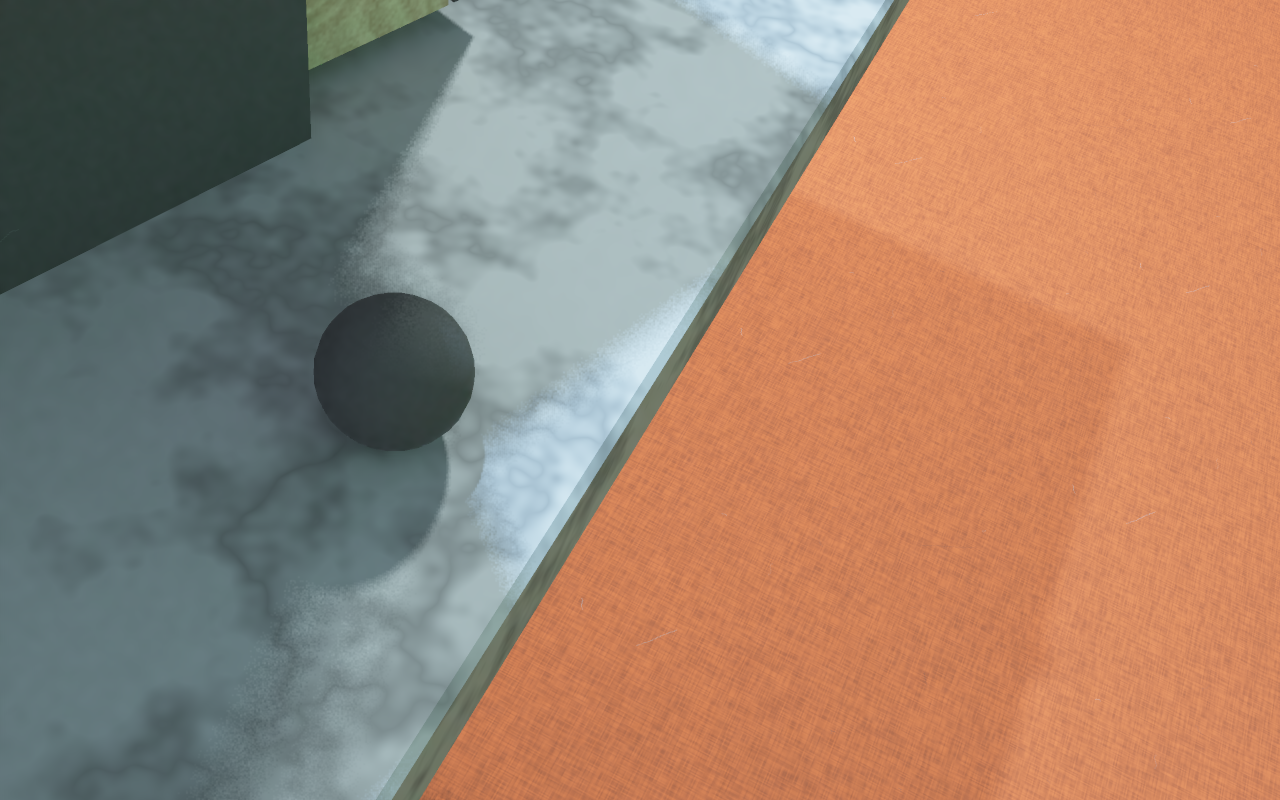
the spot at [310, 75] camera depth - 32cm
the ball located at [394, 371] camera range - 24cm
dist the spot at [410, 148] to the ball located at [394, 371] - 10cm
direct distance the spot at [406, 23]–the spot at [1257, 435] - 109cm
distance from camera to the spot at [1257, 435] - 121cm
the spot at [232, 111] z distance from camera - 28cm
